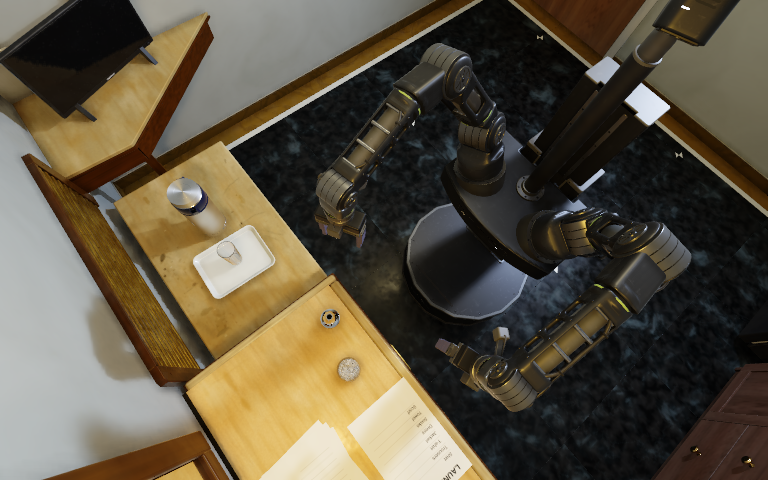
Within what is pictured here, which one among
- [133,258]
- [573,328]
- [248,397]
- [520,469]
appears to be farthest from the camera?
[520,469]

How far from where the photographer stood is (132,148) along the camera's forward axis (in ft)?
4.711

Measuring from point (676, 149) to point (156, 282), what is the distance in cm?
300.4

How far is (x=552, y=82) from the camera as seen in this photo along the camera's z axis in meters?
2.540

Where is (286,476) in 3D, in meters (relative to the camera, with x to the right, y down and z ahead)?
(-0.262, 0.635, 1.023)

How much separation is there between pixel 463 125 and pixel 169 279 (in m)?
1.229

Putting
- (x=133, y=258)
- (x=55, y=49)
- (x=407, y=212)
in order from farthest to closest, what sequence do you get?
(x=407, y=212) → (x=133, y=258) → (x=55, y=49)

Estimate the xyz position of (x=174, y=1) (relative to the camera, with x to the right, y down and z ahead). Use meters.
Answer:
(-0.853, -0.971, 1.553)

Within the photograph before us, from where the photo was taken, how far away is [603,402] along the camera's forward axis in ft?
6.102

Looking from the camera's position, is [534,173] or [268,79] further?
[268,79]

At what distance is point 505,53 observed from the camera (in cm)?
260.5

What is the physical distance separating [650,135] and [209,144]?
8.962ft

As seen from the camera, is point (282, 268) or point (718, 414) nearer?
point (282, 268)

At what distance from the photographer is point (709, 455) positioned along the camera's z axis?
1586 mm

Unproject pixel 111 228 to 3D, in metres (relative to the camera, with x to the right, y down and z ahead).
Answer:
(-1.088, -0.046, 1.522)

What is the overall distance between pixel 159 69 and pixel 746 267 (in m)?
3.136

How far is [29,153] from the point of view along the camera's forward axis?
120.7 cm

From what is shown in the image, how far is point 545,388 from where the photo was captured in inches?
24.87

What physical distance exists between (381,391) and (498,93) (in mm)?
2095

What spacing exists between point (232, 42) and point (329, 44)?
640 millimetres

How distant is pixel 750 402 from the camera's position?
1677 millimetres

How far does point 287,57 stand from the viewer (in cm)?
216.9

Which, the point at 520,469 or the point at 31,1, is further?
the point at 520,469
